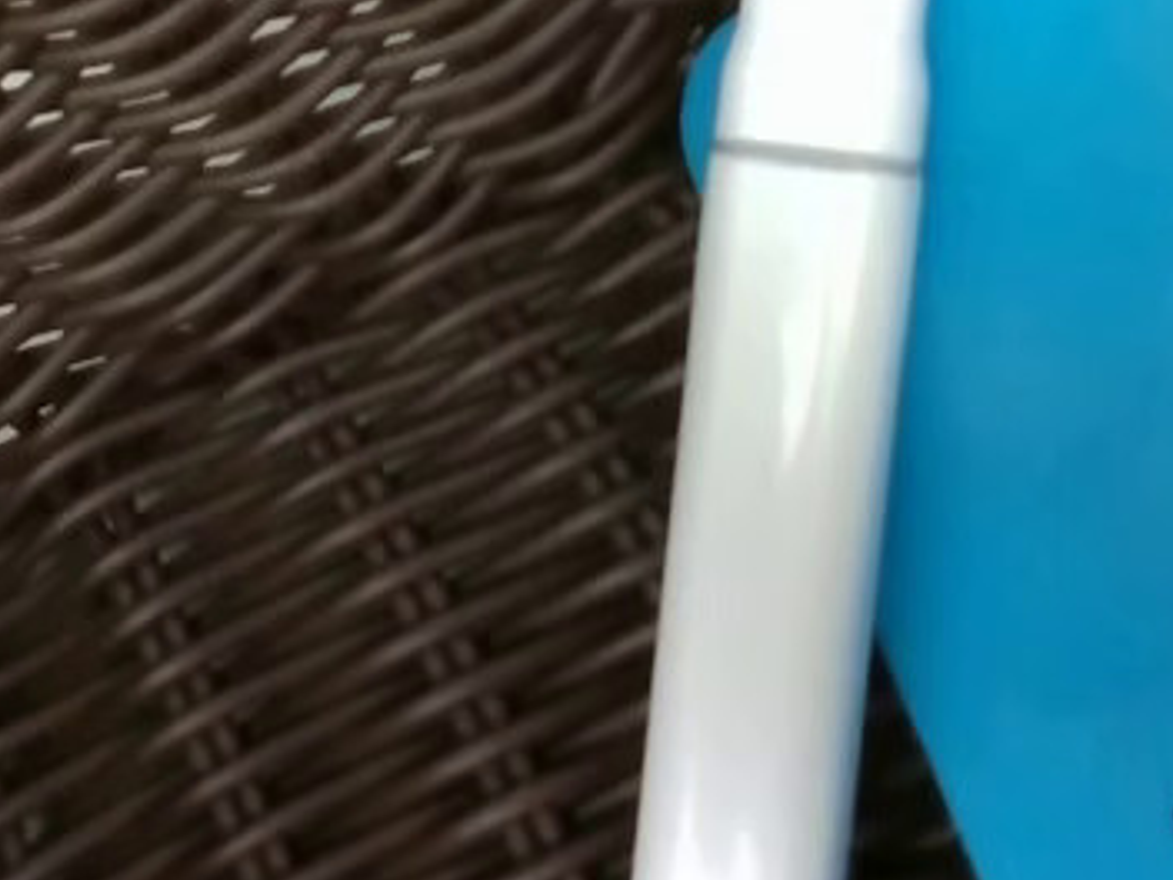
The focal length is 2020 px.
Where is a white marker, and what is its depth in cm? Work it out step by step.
Location: (808, 345)
Edge pixels: (693, 305), (905, 327)
Span in the image = √((905 - 693)² + (327 - 305)²) = 213 px
Physical span ≈ 1.6 cm
Depth = focal length · physical span / span in the image = 2020 · 1.6 / 213 = 15.2 cm
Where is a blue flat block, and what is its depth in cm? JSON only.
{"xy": [1124, 345], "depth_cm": 14.8}
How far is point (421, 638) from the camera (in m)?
0.191
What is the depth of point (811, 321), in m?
0.148
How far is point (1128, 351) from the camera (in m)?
0.148
